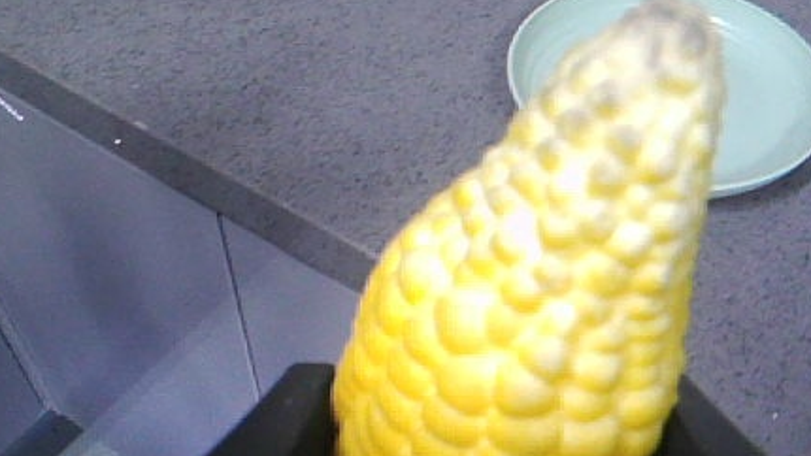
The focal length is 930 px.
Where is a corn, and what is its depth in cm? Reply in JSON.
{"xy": [512, 366], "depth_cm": 9.3}
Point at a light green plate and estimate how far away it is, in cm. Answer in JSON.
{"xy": [779, 106], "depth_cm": 58.4}
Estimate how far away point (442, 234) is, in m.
0.100
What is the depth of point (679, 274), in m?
0.096
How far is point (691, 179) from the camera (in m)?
0.090
